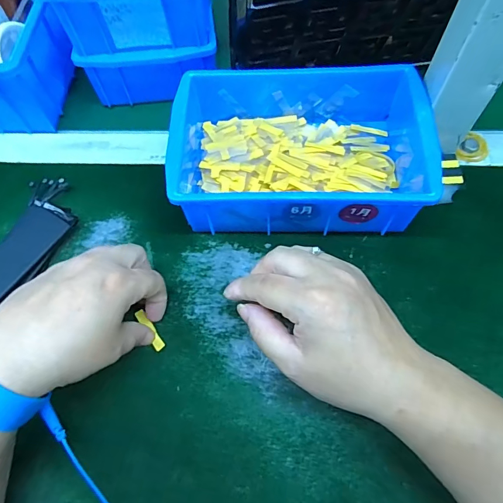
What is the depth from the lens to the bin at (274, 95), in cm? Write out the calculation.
Edge pixels: (166, 149), (441, 149)
Real size across the view ≈ 23.4 cm
Size in pixels = 441 - 166 = 275 px
Focal length ≈ 390 px
Distance from the camera = focal length × real size / size in pixels = 390 × 23.4 / 275 = 33.2 cm
